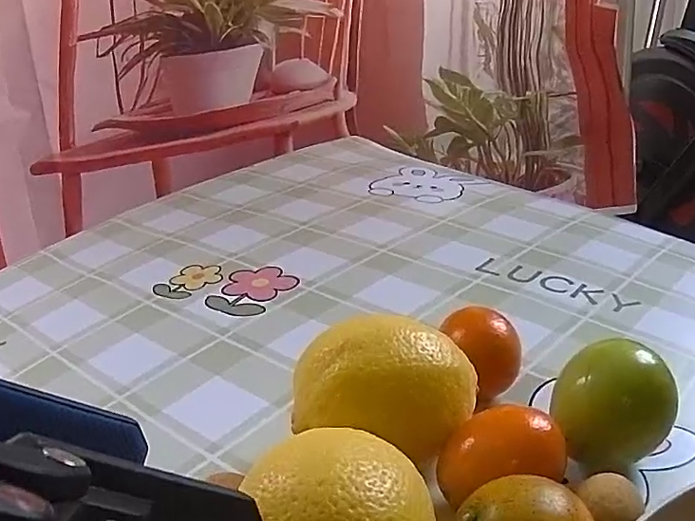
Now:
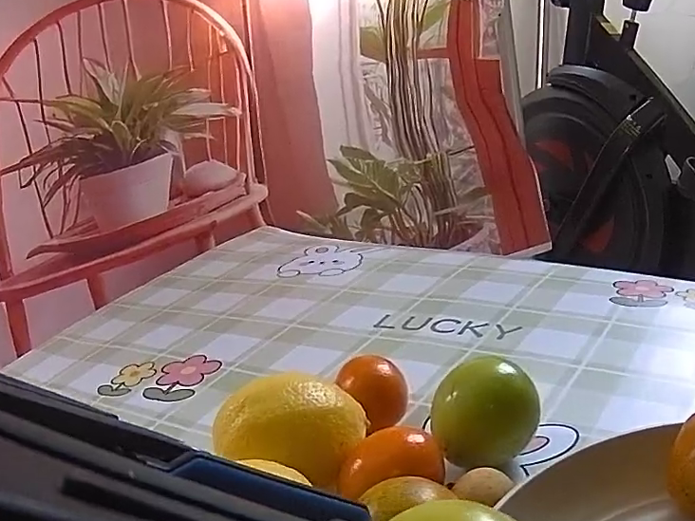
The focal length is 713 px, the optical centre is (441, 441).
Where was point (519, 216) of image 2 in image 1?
[609, 172]
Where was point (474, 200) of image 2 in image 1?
[566, 147]
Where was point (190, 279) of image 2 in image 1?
[268, 180]
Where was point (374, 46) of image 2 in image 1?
out of view
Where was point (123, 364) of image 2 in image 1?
[185, 263]
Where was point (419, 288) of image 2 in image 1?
[526, 234]
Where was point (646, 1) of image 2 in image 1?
out of view
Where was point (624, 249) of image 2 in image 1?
out of view
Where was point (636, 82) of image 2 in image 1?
out of view
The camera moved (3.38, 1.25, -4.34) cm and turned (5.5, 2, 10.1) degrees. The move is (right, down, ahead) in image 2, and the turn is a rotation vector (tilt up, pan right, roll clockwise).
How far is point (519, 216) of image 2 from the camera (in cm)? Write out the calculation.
In image 1: (609, 172)
Lens distortion: too large to triangulate
Depth by eye ≈ 124.6 cm
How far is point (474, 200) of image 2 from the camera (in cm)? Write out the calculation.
In image 1: (566, 147)
Lens distortion: too large to triangulate
Depth by eye ≈ 120.2 cm
